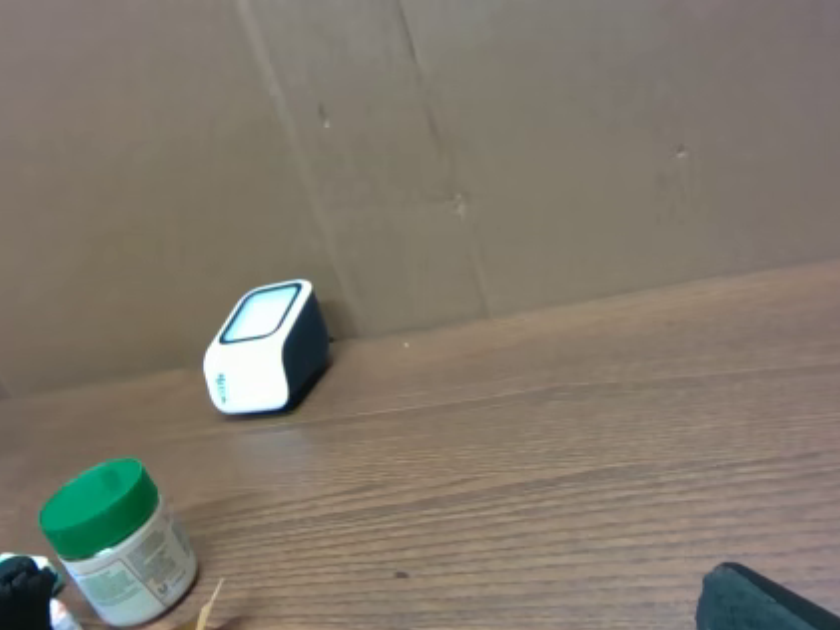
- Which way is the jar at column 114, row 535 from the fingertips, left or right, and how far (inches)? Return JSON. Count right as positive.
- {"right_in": -6}
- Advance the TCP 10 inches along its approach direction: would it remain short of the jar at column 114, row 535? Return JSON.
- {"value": false}
